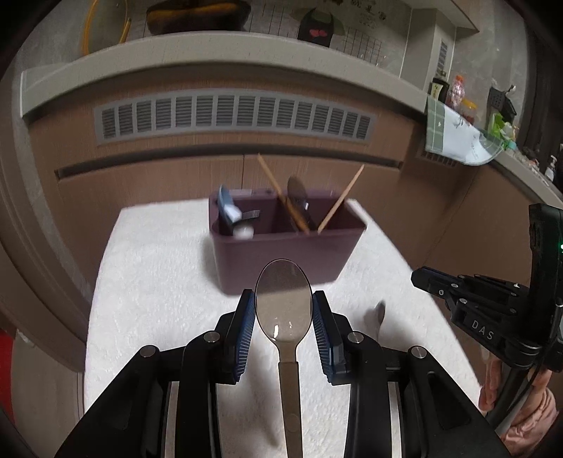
In this image, the depth of the spoon near (284, 306) is roughly 12 cm.
In terms of distance to the camera, between the surface at (308, 236) and the surface at (141, 273) the larger belongs to the surface at (141, 273).
The surface at (169, 279) lies at roughly 27 cm from the camera.
Looking at the surface at (317, 216) and the surface at (456, 155), the one further back is the surface at (456, 155).
Along the camera's viewing axis, the surface at (221, 73) is 28 cm out.
The surface at (269, 326) has a depth from the camera of 11 cm.
